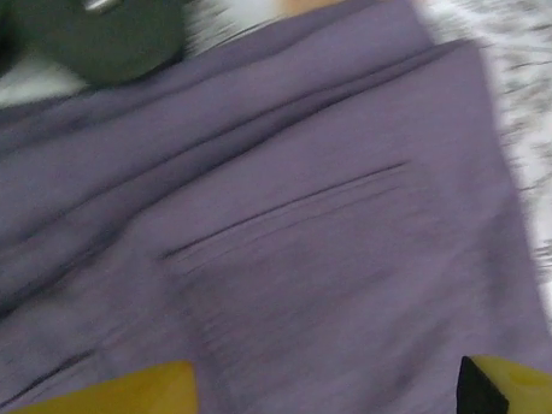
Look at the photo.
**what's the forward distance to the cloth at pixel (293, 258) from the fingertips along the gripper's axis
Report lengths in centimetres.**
9.7 centimetres from the fingertips.

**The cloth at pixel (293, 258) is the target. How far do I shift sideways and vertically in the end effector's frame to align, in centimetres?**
To center the cloth at pixel (293, 258) on the tool axis, the gripper moves 1.4 centimetres to the left and 3.1 centimetres down.

